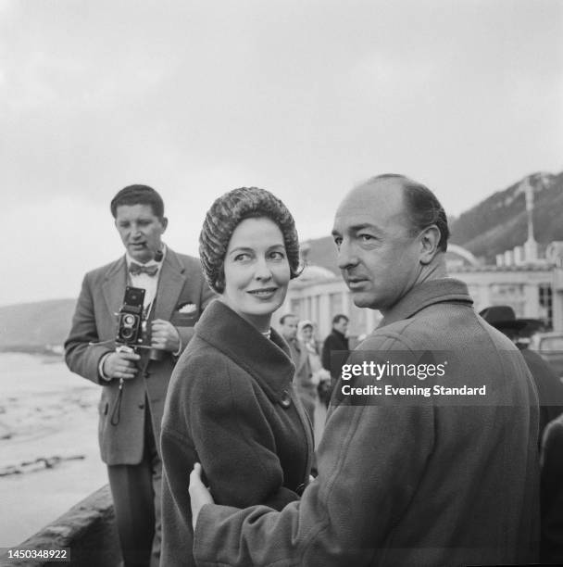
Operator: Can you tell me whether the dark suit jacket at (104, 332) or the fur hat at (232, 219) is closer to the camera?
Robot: fur hat
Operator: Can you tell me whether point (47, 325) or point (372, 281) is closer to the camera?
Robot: point (372, 281)
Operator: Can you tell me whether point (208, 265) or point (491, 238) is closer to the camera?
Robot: point (208, 265)
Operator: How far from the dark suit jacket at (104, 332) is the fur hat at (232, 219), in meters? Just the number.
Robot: 1.21
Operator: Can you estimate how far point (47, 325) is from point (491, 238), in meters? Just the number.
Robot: 1.60
